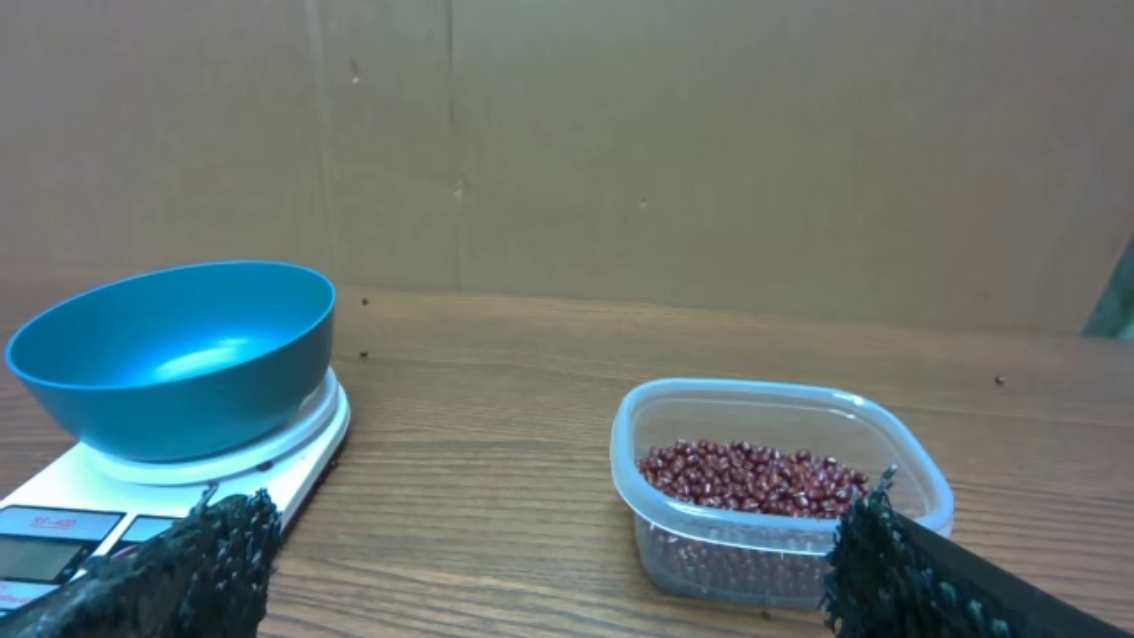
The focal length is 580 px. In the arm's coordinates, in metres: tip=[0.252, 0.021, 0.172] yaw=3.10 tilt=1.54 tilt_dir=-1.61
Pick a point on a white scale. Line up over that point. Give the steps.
White scale: at (100, 502)
Where the gripper would land: below the picture
Error right in the picture ~ -0.248 m
Error up in the picture ~ 0.161 m
Picture right, in the arm's axes = (cos(yaw), sin(yaw)) = (cos(3.10), sin(3.10)) = (-0.999, 0.042)
Picture up, in the arm's axes = (-sin(yaw), cos(yaw)) = (-0.042, -0.999)
Move = error right * picture right + error up * picture up = -0.248 * (-0.999, 0.042) + 0.161 * (-0.042, -0.999) = (0.241, -0.171) m
Target = tip + move = (0.252, 0.021) + (0.241, -0.171) = (0.493, -0.150) m
Distance to move = sqrt(0.241**2 + (-0.171)**2) = 0.296 m
Lined up already (within 0.02 m)? 0.296 >= 0.02, so no
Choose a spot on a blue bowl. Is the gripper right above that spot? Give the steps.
Blue bowl: at (183, 342)
Where the gripper would land: below the picture
Error right in the picture ~ -0.267 m
Error up in the picture ~ 0.282 m
Picture right, in the arm's axes = (cos(yaw), sin(yaw)) = (cos(3.10), sin(3.10)) = (-0.999, 0.042)
Picture up, in the arm's axes = (-sin(yaw), cos(yaw)) = (-0.042, -0.999)
Move = error right * picture right + error up * picture up = -0.267 * (-0.999, 0.042) + 0.282 * (-0.042, -0.999) = (0.255, -0.293) m
Target = tip + move = (0.252, 0.021) + (0.255, -0.293) = (0.507, -0.272) m
Distance to move = sqrt(0.255**2 + (-0.293)**2) = 0.388 m
Lined up (within 0.02 m)? 0.388 >= 0.02, so no
